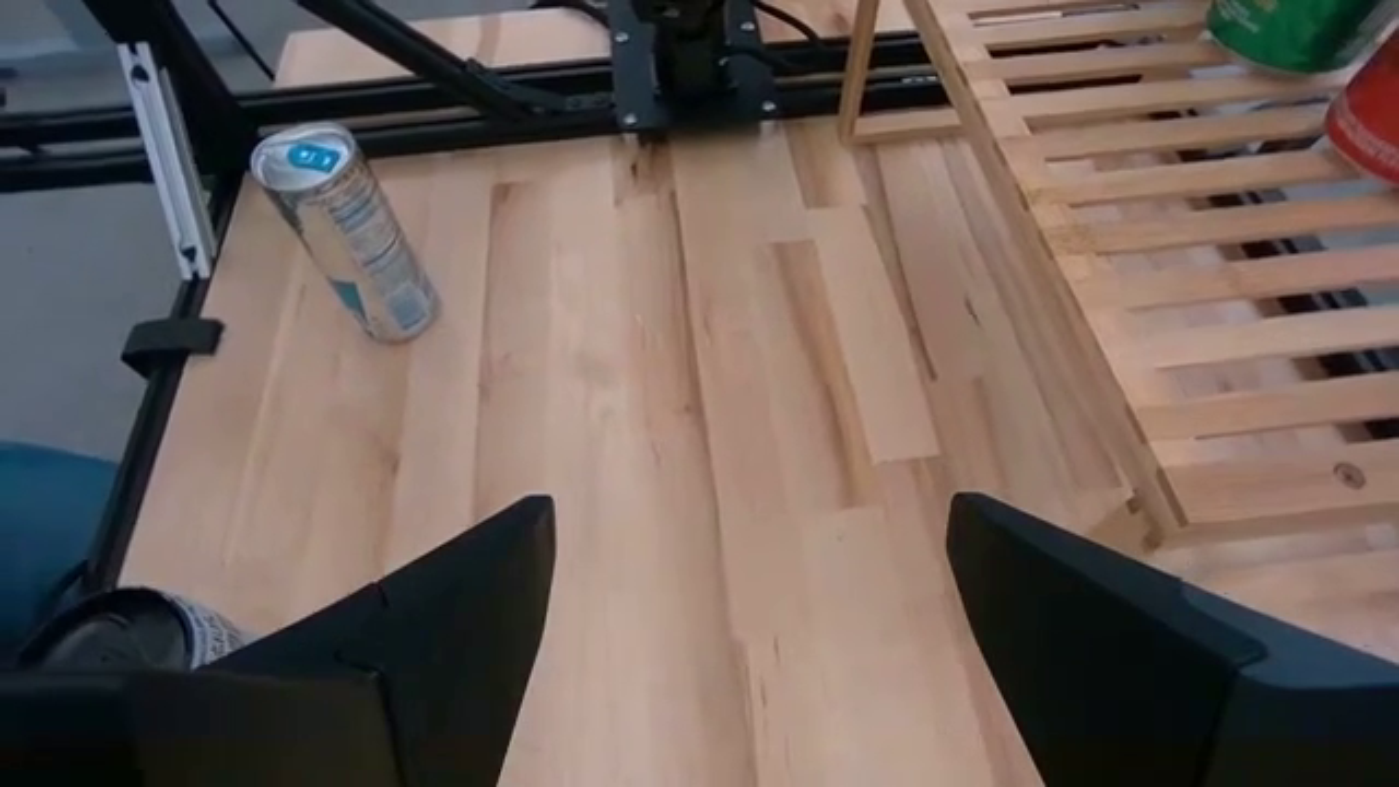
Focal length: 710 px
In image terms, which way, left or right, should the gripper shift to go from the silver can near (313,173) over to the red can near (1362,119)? right
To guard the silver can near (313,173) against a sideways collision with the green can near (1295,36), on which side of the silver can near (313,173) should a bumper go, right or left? right
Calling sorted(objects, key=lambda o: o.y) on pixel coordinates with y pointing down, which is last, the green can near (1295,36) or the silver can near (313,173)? the silver can
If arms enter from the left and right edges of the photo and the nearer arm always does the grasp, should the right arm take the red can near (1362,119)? yes
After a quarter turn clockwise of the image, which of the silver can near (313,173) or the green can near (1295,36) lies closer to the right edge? the green can
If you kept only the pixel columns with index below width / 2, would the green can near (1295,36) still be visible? no
